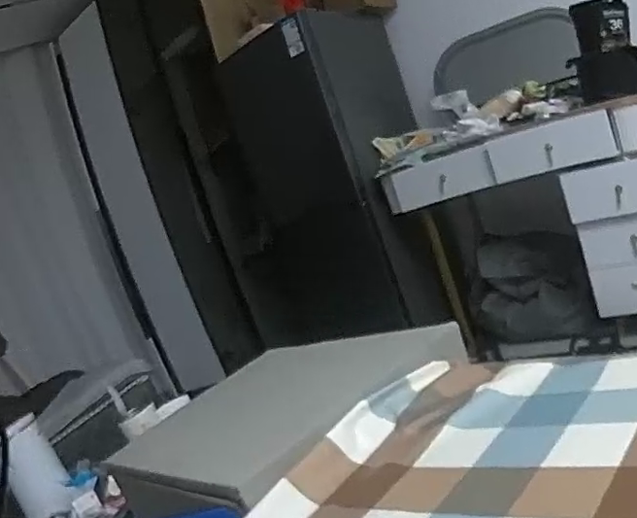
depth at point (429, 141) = 2.1 m.
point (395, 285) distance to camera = 2.1 m.
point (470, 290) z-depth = 2.2 m.
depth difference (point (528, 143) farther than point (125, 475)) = 0.9 m.
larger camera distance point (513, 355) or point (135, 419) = Point (513, 355).
